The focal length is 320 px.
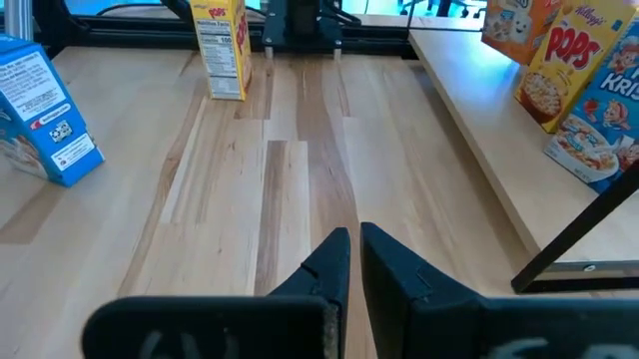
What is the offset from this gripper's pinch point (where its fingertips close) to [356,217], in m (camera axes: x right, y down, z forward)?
(0.019, 0.017, 0.190)

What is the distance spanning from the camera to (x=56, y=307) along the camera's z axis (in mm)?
226

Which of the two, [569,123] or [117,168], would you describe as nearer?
[569,123]

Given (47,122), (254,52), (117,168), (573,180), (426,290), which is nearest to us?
(426,290)

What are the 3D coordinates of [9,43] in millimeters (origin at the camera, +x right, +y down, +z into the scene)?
(-229, -99, 234)

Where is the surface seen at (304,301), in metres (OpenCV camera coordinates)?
(-0.002, 0.013, 0.036)

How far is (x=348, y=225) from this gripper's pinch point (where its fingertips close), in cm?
18.5

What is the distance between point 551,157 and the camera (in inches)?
11.90

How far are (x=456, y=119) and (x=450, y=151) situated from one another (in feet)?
0.129

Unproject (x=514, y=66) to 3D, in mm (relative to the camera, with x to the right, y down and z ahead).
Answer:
(256, -152, 433)

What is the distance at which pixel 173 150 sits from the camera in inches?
13.65

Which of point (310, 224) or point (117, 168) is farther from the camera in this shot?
point (117, 168)

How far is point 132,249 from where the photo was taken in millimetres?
262

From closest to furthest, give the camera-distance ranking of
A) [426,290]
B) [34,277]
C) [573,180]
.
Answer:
[426,290] < [34,277] < [573,180]

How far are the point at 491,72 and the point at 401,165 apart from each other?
192mm

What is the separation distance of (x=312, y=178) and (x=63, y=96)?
0.226m

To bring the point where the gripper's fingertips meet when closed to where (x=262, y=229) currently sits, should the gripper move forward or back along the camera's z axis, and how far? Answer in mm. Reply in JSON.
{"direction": "forward", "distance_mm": 175}

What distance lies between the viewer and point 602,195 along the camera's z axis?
0.179 metres

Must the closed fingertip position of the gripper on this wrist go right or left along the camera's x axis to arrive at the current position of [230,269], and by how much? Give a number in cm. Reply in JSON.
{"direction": "left", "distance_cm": 8.5}

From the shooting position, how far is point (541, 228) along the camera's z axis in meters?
0.246

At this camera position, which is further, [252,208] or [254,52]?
[254,52]

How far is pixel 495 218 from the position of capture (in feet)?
1.013

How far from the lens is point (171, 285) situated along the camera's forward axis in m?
0.243

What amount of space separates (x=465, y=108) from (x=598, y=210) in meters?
0.199

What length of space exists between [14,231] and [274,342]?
0.340m

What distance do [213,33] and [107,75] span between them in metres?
0.198

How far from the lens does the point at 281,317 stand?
0.036 metres
